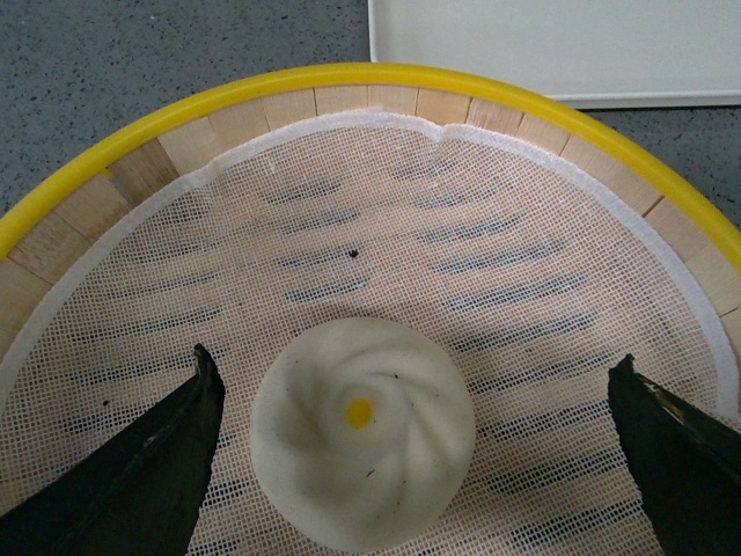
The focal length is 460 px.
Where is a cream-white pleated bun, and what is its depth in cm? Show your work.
Location: (364, 429)
Edges: (297, 528), (425, 337)
Size in the image = sqrt((425 - 297)**2 + (528 - 337)**2) = 230 px
True size ~ 5.4 cm
Depth = focal length * true size / size in the image = 460 * 5.4 / 230 = 10.8 cm
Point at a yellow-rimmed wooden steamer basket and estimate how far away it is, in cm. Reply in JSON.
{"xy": [536, 492], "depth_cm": 12.5}
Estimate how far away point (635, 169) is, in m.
0.132
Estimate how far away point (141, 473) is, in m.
0.069
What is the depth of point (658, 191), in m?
0.130
